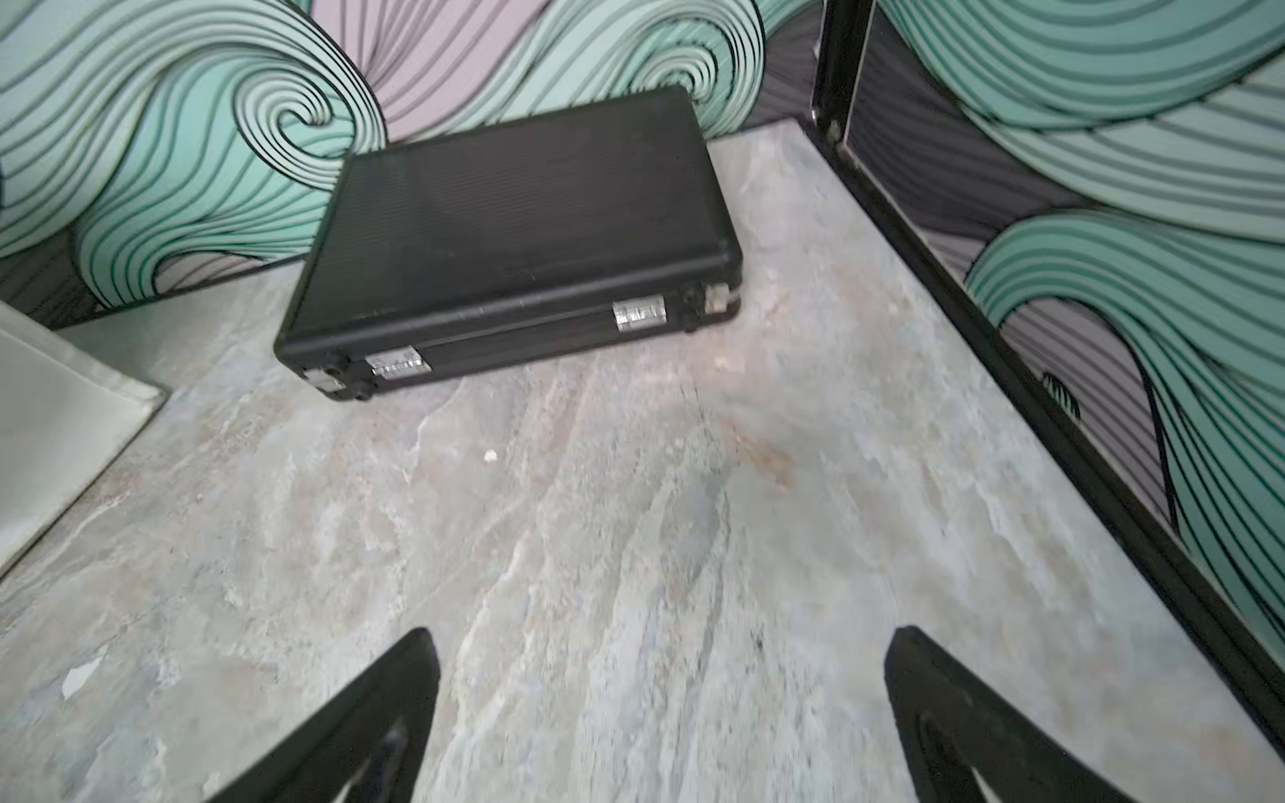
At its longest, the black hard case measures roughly 11.4 in.
